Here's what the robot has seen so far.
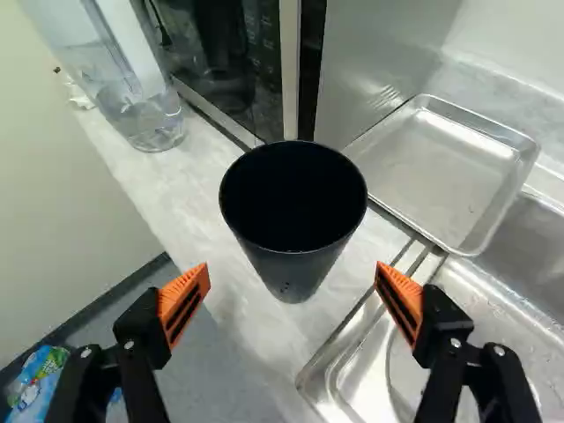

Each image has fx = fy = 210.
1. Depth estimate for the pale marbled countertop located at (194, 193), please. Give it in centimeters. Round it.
34 centimetres.
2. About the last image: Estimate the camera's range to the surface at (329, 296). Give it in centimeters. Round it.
25 centimetres.
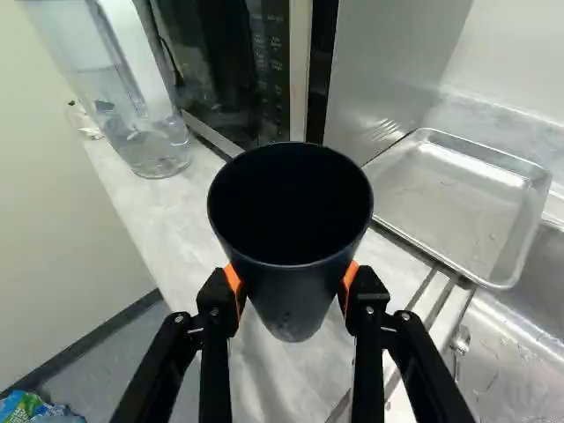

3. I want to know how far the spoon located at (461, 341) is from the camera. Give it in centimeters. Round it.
38 centimetres.
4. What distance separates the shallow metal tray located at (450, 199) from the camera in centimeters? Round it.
35 centimetres.
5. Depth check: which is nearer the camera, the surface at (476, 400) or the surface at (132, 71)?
The surface at (132, 71).
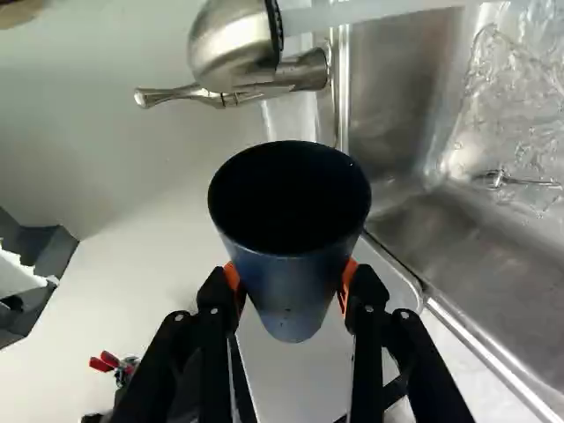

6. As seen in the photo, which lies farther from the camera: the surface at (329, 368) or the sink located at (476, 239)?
The surface at (329, 368).
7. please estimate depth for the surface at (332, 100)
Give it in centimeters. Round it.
34 centimetres.
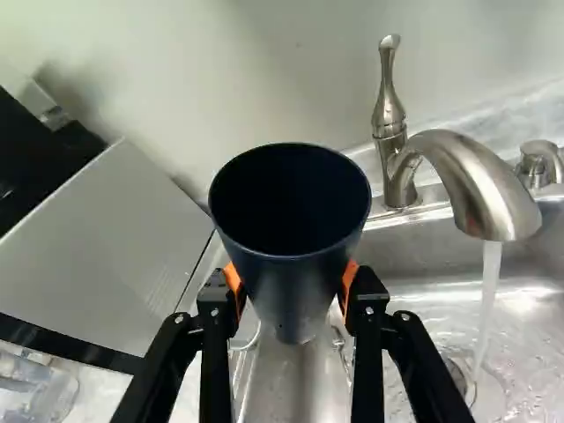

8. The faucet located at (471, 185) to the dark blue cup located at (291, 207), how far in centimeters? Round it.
14 centimetres.
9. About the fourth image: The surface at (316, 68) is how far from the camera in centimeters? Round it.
36 centimetres.
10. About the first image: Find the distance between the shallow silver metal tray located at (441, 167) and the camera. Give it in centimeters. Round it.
37 centimetres.
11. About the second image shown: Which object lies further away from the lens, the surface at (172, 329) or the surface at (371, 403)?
The surface at (172, 329).
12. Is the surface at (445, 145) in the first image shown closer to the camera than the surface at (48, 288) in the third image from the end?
Yes.
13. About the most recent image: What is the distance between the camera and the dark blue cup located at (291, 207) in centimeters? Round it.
14 centimetres.
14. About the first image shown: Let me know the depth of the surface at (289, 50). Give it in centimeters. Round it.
18 centimetres.
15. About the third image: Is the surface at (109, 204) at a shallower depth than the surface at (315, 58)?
No.
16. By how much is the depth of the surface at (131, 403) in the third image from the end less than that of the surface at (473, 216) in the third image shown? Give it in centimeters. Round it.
30 centimetres.
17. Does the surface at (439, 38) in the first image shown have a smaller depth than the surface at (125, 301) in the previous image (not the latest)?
Yes.
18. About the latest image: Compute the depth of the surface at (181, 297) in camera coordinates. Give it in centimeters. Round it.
48 centimetres.
